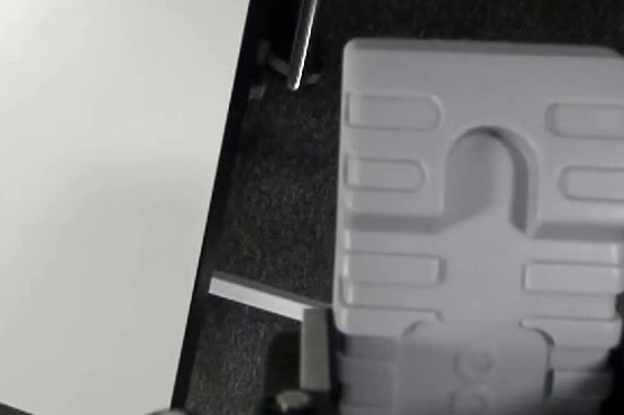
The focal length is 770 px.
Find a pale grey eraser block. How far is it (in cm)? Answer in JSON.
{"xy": [485, 276], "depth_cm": 14.7}
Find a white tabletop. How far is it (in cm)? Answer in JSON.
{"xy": [60, 140], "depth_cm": 37.7}
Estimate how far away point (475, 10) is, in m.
1.002
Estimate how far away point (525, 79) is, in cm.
14.1
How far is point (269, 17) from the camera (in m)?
1.027
